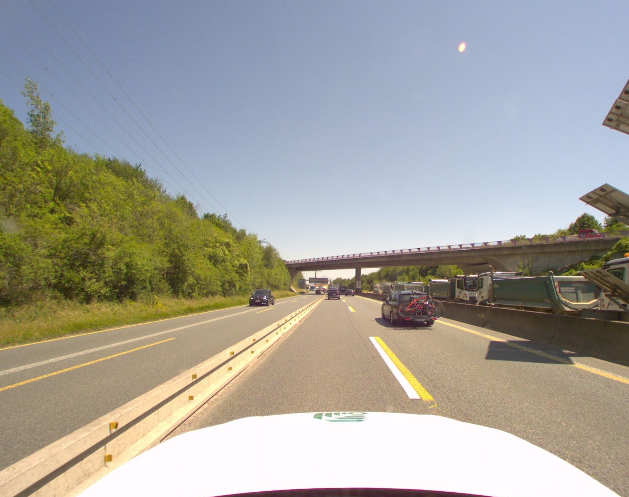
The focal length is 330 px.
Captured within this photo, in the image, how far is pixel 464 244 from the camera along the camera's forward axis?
193ft

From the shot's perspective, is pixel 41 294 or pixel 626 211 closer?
pixel 626 211

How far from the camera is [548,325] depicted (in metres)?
8.76

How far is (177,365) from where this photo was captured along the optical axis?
6.72 metres

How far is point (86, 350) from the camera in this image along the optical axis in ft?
29.0

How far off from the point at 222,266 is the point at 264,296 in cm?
1062

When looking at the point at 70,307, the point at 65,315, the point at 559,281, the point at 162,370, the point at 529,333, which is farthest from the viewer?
the point at 70,307

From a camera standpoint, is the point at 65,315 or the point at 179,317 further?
the point at 179,317

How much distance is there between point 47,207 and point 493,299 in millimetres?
29476

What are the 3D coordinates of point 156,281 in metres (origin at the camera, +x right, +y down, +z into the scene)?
(-11.22, 2.46, 24.40)

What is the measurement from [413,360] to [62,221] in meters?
22.9

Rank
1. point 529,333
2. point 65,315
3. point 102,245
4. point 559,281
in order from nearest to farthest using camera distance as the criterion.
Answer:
point 529,333 → point 559,281 → point 65,315 → point 102,245

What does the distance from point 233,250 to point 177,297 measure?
2003 centimetres

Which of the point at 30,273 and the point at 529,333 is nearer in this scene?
the point at 529,333

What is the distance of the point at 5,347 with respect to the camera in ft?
32.0

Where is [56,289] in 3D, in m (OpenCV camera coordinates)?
(-12.48, 2.08, 16.89)

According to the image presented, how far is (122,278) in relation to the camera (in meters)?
20.4

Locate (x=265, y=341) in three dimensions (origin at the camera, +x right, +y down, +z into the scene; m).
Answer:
(-1.24, 2.38, 8.41)

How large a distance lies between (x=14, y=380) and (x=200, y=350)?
3402mm

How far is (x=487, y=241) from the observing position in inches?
2165

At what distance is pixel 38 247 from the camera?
664 inches

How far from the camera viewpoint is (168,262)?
27818 mm

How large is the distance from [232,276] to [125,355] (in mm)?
31921
